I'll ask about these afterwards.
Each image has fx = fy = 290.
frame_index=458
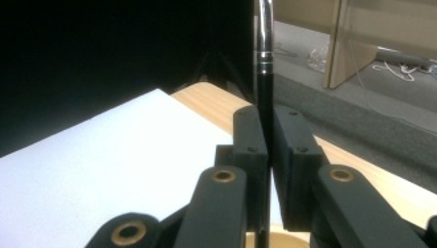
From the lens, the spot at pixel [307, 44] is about 236.1 cm away.
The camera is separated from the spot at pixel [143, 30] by 104.0 cm.
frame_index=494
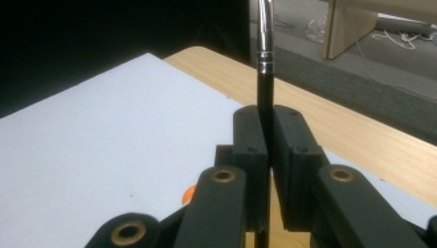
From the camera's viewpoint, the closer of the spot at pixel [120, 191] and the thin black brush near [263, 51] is the thin black brush near [263, 51].
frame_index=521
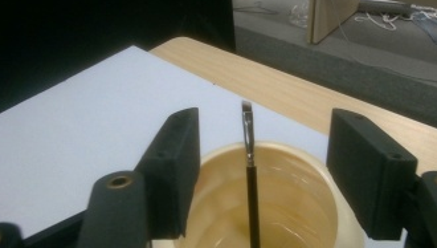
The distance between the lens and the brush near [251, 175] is 16.1 cm.
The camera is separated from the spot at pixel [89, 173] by 30.1 cm.
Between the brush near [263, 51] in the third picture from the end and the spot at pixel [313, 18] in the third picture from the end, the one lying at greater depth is the spot at pixel [313, 18] in the third picture from the end.
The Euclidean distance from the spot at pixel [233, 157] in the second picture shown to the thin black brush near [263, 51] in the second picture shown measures 4.5 cm.
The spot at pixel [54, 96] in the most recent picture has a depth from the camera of 40.9 cm.
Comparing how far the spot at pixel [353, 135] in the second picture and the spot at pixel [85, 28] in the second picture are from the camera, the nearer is the spot at pixel [353, 135] in the second picture.
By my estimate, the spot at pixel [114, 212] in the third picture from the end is 31.1 cm from the camera.
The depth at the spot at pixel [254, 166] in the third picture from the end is 7.9 cm.
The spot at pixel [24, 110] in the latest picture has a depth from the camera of 39.3 cm.
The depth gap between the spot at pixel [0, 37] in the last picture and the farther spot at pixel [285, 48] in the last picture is 105.2 cm.
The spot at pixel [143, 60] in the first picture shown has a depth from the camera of 108.3 cm.
